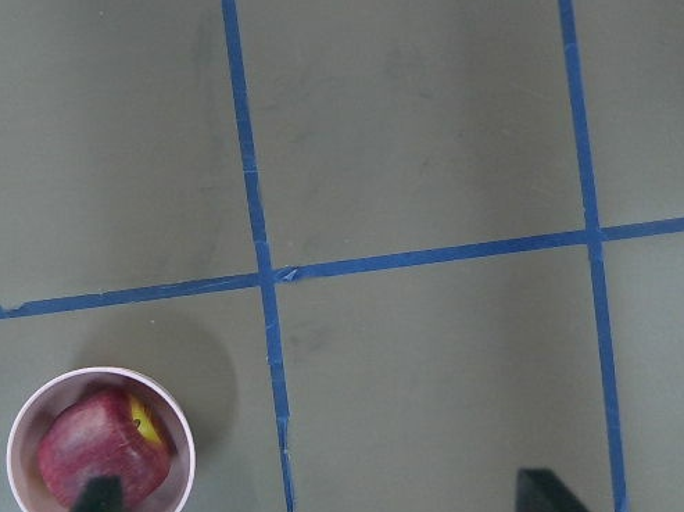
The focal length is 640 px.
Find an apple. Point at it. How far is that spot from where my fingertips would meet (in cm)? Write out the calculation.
Where the fingertips would meet: pixel (315, 488), depth ≈ 16.0 cm
Apple: pixel (106, 434), depth ≈ 40.1 cm
Forward = object depth − fingertip depth = 40.1 − 16.0 = 24.1 cm
Right of the fingertips ≈ -11.2 cm
Down from the fingertips ≈ 5.4 cm
Straight-line distance = √(forward² + right² + down²) = √(24.1² + (-11.2)² + 5.4²) = 27.1 cm
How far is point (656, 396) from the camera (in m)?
0.464
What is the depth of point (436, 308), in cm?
46.0
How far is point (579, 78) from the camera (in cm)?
45.4
